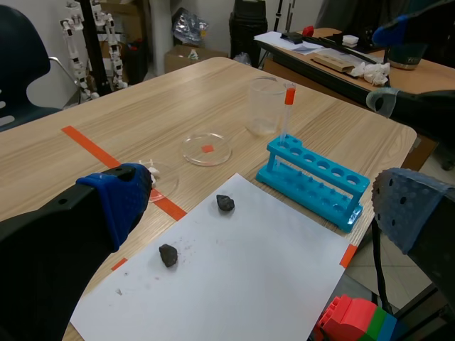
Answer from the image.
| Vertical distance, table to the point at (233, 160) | 0.0 cm. |
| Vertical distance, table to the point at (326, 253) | 0.0 cm. |
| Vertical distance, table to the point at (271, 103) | 7.0 cm. |
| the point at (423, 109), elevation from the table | 21.1 cm. |
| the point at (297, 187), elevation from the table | 1.7 cm. |
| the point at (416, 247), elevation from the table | 23.9 cm. |
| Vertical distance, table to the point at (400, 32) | 24.2 cm. |
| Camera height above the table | 31.0 cm. |
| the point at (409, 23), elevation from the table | 25.1 cm. |
